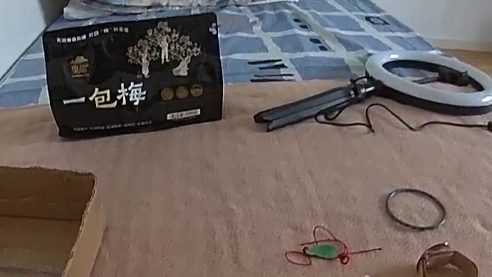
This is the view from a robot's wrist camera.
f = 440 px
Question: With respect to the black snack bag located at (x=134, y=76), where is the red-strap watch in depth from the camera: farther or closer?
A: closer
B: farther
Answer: A

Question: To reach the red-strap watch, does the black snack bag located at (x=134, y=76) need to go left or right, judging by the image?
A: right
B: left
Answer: A

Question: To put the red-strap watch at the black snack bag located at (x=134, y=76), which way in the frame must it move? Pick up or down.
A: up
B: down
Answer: A

